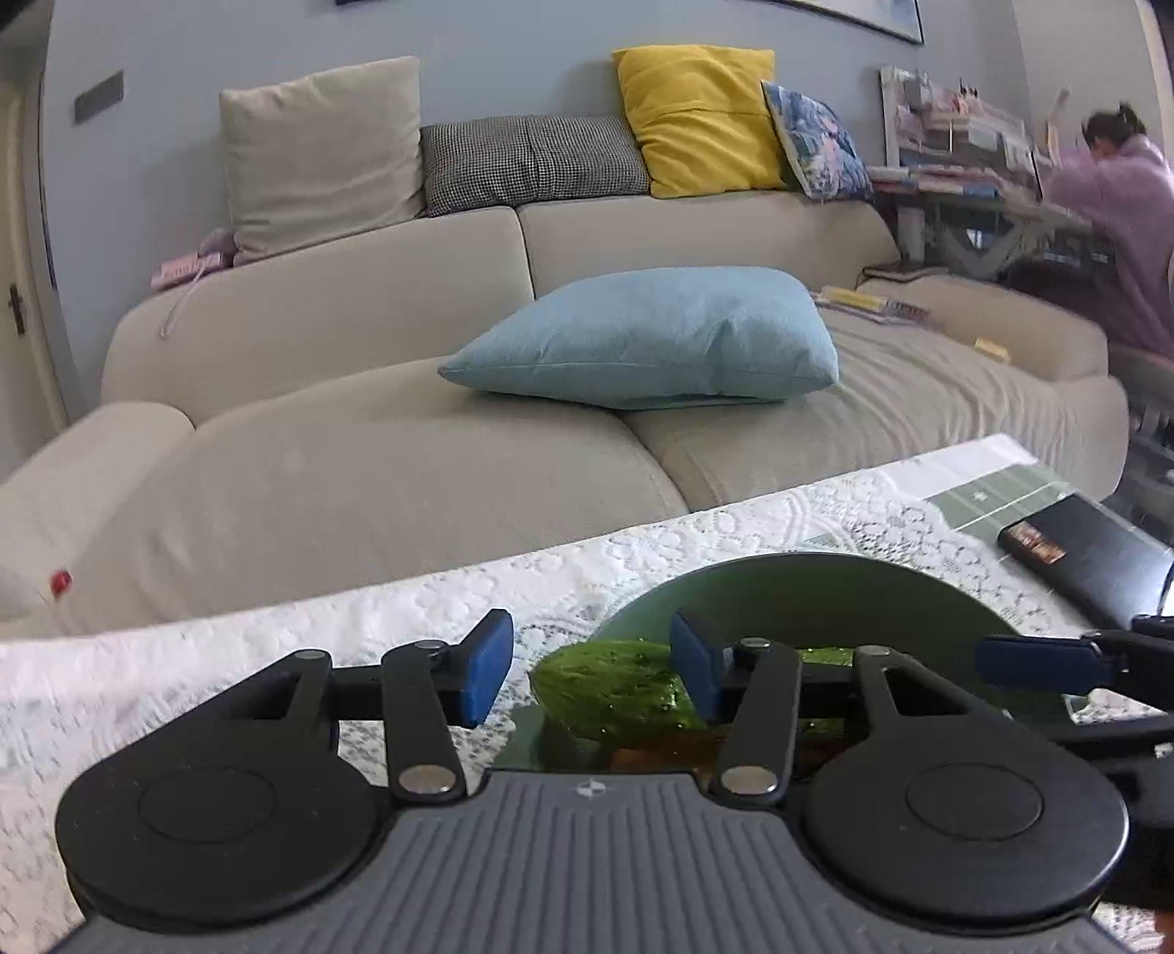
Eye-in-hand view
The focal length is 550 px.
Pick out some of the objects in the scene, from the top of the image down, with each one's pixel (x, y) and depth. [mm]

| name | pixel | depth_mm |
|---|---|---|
| yellow pillow | [699, 117] | 1029 |
| blue floral pillow | [822, 153] | 1074 |
| beige pillow | [326, 156] | 890 |
| black checkered pillow | [516, 161] | 998 |
| desk | [978, 238] | 1123 |
| light blue pillow | [660, 337] | 573 |
| beige sofa | [294, 432] | 642 |
| desk | [989, 446] | 488 |
| green bowl | [798, 600] | 241 |

